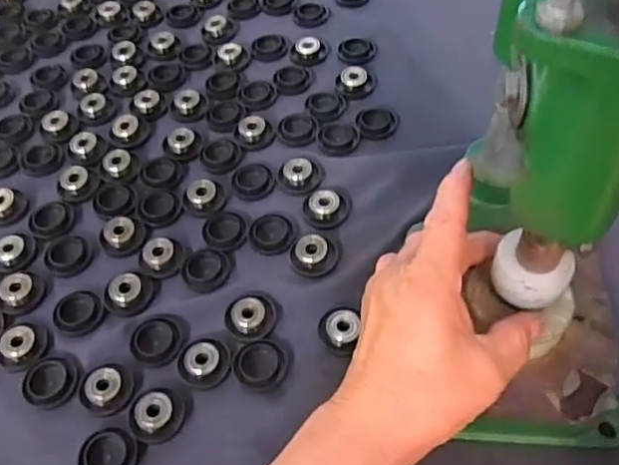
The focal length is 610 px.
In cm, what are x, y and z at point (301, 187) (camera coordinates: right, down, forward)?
(-0.6, -3.4, 46.1)

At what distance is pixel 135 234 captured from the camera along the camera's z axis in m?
0.441

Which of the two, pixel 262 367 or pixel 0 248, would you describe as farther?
pixel 0 248

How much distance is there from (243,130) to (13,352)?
0.234m

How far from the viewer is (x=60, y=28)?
1.940 ft

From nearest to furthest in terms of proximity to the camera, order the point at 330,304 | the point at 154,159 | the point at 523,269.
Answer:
the point at 523,269
the point at 330,304
the point at 154,159

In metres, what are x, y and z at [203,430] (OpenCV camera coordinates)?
(-0.062, 0.117, 0.362)

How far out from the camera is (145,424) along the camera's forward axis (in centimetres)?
35.6

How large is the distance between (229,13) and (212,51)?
0.180ft

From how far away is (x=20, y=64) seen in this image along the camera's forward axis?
0.564 m

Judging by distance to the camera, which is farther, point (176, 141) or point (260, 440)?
point (176, 141)

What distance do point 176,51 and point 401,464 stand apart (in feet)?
1.416

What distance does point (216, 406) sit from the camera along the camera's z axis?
0.368 meters

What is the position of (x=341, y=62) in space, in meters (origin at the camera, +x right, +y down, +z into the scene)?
(0.028, -0.150, 0.543)

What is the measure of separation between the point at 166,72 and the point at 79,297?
235mm

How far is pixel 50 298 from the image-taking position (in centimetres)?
41.8

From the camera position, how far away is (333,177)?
0.464 meters

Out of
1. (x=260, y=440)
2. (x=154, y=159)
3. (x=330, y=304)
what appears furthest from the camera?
(x=154, y=159)

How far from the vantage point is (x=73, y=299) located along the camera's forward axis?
0.409m

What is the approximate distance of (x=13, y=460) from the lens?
0.355 meters

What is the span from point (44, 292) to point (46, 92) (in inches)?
8.30

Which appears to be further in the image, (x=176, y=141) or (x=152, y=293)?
(x=176, y=141)

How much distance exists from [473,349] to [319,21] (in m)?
0.395
